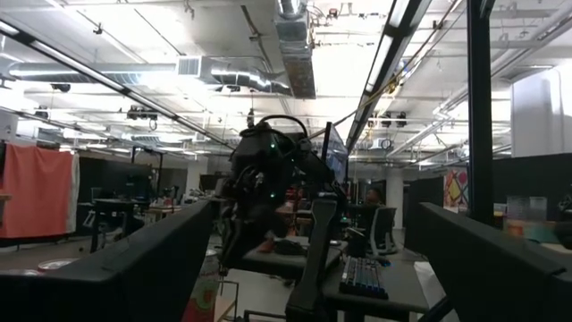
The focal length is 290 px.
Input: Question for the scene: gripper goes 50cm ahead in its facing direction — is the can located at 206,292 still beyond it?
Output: No
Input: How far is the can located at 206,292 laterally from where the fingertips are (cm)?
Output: 14.8cm left
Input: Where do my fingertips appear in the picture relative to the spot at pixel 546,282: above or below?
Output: Above
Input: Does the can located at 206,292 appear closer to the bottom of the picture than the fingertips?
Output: Yes
